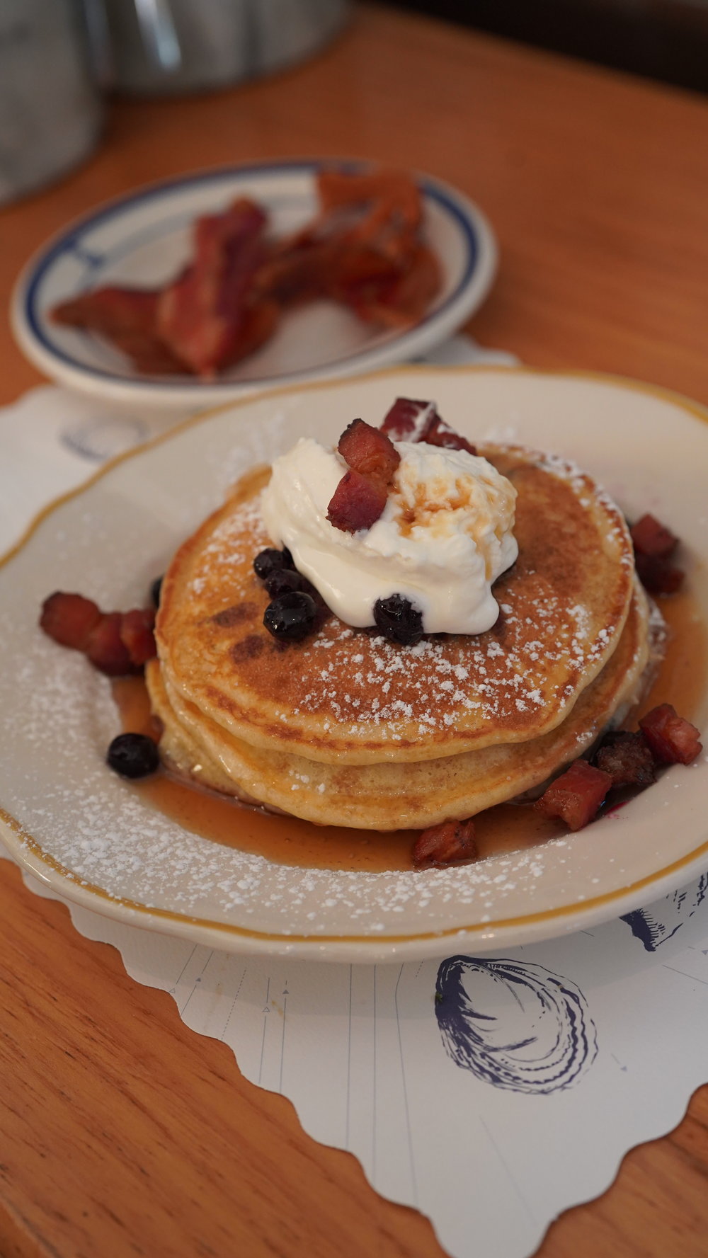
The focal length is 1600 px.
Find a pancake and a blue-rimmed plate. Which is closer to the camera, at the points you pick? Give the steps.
Pancake: pixel (398, 780), depth ≈ 40.0 cm
Blue-rimmed plate: pixel (166, 247), depth ≈ 64.2 cm
Comparison: 40.0 < 64.2
Closer: pancake
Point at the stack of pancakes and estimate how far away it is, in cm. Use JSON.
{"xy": [396, 694], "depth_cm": 39.4}
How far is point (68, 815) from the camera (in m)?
0.395
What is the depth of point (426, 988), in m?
0.382
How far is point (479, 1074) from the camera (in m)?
0.365
